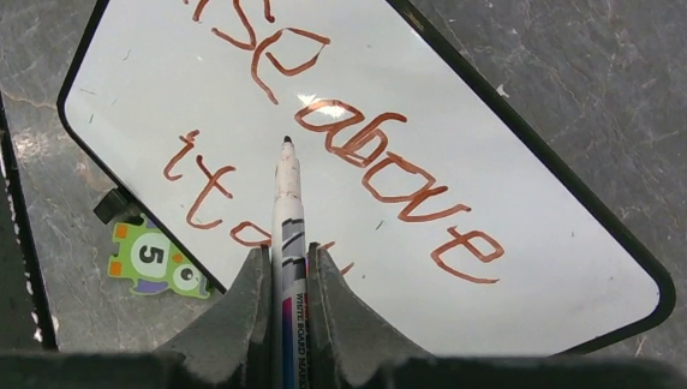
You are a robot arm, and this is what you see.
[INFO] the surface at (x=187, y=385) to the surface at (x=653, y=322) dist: 9.8 inches
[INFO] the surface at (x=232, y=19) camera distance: 9.6 inches
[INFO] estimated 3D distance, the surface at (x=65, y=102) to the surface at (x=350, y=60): 7.7 inches
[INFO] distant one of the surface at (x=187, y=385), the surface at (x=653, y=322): The surface at (x=653, y=322)
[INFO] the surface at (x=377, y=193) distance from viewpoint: 10.1 inches
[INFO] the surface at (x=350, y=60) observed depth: 9.1 inches
